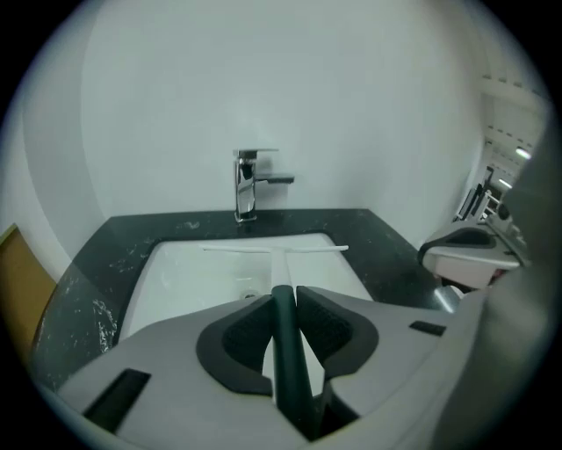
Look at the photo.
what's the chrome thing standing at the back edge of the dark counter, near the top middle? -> That's a single-lever faucet.
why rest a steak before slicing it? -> Resting lets the juices settle back into the meat so less runs out when you cut it.
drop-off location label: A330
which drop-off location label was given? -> A330
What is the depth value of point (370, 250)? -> 0.305 m
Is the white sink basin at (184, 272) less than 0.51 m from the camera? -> yes
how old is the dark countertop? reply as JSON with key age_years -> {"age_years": null, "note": "can't tell from the photo"}
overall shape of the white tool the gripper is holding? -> T-shaped
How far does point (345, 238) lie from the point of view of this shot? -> 0.333 m
